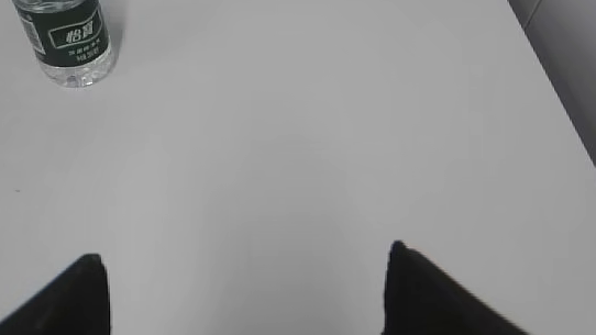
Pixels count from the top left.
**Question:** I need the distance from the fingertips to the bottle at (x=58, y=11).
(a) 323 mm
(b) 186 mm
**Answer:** (a) 323 mm

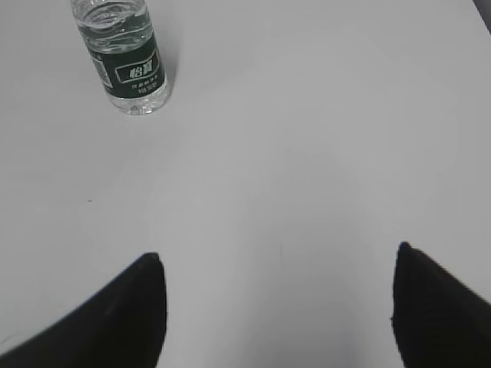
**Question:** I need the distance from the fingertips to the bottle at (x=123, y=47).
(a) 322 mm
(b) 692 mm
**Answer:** (a) 322 mm

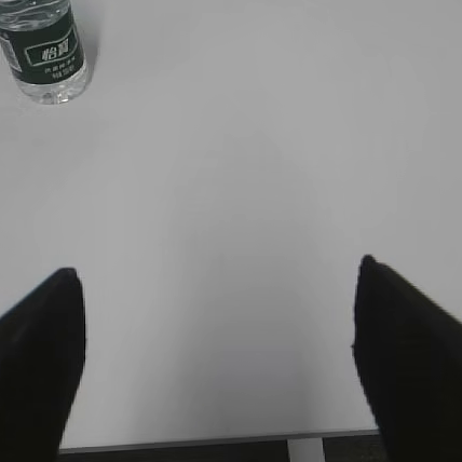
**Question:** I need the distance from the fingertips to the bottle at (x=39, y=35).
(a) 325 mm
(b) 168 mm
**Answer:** (a) 325 mm

